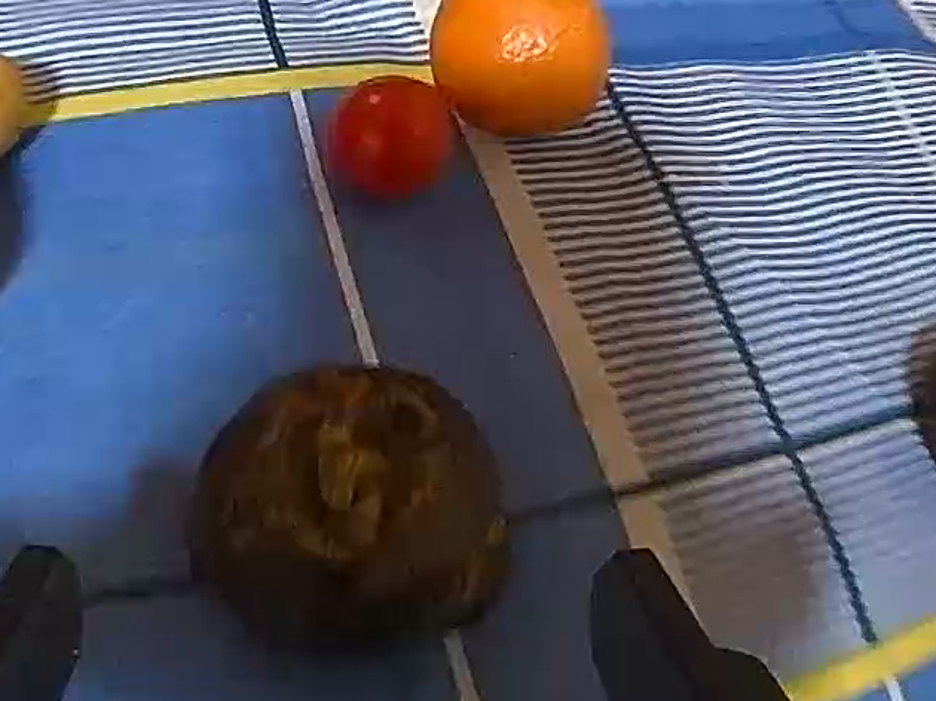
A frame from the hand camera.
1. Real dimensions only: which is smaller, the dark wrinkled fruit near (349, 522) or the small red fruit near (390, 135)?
small red fruit
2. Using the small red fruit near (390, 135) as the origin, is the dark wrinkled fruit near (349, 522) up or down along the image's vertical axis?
down
